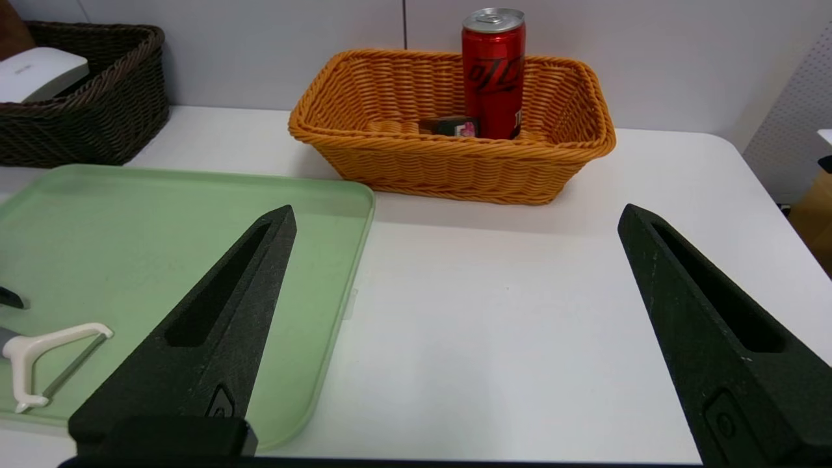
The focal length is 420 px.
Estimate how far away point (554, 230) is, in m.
0.41
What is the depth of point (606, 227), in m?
0.41
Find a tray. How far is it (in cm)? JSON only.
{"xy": [117, 233], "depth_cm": 40.6}
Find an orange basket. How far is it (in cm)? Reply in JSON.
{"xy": [379, 90], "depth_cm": 51.6}
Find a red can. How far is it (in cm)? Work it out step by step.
Position in the image: (495, 25)
Endpoints: (464, 73), (522, 73)
Span in the image = 522 - 464 = 58 px
Real span ≈ 5.2 cm
Distance = focal length * real span / span in the image = 420 * 5.2 / 58 = 37.7 cm
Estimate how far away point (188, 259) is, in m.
0.38
